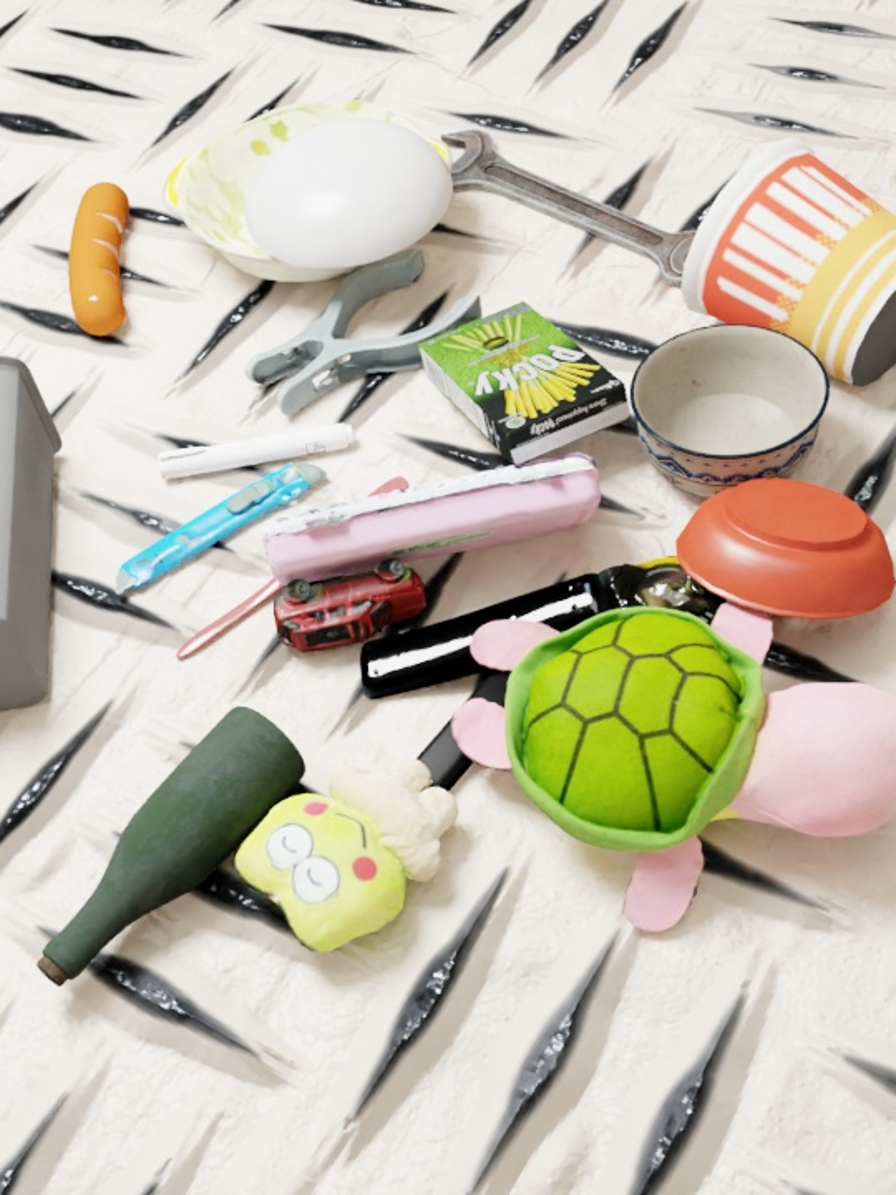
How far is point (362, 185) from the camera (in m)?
1.046
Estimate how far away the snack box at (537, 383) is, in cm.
98.3
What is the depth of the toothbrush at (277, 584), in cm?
94.6
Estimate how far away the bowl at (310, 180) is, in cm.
114.1
